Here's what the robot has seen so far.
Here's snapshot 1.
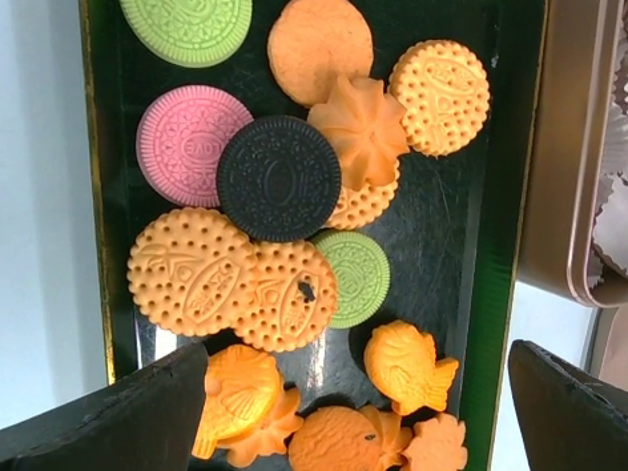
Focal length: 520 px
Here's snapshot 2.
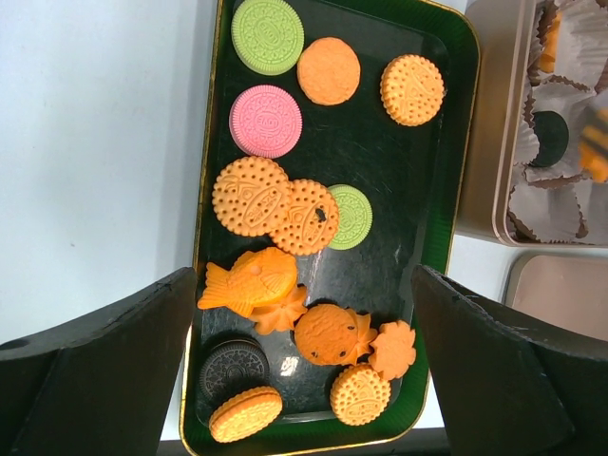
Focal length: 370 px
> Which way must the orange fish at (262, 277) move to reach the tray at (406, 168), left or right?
right
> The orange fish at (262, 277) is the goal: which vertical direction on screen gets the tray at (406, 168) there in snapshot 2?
down
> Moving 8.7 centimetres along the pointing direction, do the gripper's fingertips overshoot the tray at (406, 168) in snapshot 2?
nope
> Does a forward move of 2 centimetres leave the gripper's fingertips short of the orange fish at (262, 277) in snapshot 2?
yep
